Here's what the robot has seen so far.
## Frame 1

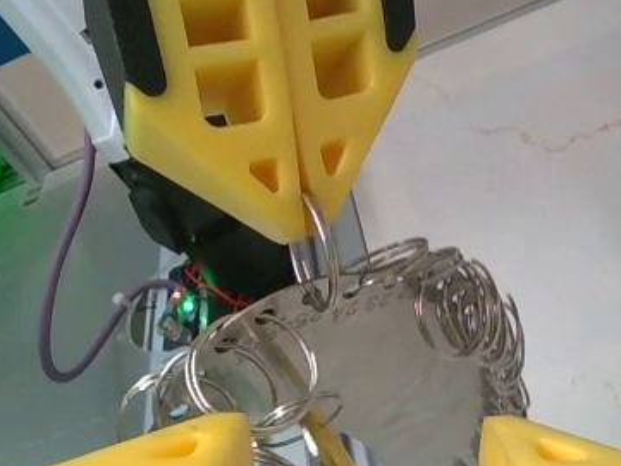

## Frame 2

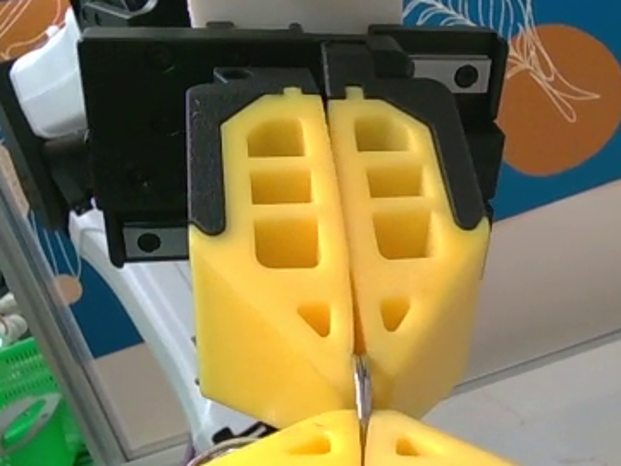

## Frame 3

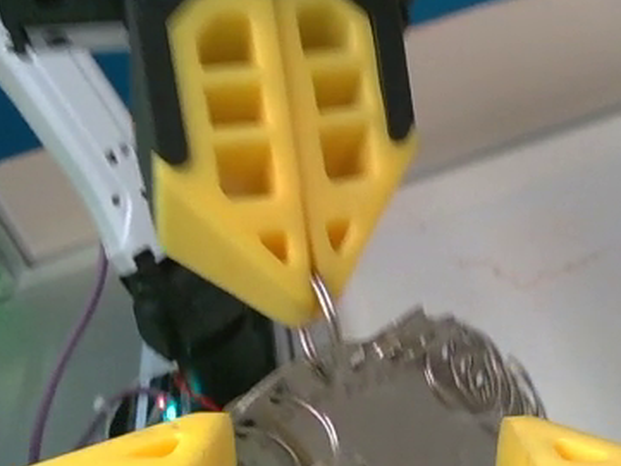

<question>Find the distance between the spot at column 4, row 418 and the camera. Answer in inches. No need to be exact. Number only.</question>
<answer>23</answer>
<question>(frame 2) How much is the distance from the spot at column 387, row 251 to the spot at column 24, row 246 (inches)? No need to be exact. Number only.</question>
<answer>28</answer>
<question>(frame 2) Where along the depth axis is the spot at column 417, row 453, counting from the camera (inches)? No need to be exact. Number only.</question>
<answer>3</answer>
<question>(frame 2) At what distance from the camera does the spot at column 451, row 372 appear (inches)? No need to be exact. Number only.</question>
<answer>4</answer>
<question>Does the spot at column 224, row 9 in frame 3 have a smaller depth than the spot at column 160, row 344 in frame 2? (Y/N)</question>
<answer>Y.</answer>
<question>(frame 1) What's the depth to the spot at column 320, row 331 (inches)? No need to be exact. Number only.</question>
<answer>5</answer>
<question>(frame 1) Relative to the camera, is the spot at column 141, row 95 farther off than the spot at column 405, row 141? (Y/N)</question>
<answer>N.</answer>
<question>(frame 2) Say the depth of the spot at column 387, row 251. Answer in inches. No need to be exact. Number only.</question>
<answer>5</answer>
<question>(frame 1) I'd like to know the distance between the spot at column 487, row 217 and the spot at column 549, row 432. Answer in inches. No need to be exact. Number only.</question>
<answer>15</answer>
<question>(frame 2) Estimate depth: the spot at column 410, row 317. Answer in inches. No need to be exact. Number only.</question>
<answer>4</answer>
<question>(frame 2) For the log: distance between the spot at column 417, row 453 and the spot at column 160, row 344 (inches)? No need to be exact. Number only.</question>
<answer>16</answer>
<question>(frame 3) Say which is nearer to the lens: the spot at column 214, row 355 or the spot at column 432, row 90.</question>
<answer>spot at column 214, row 355</answer>
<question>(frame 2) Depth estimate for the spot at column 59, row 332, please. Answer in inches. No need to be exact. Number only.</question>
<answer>30</answer>
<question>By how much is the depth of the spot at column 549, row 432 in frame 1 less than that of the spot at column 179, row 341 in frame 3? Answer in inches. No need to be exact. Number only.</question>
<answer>14</answer>
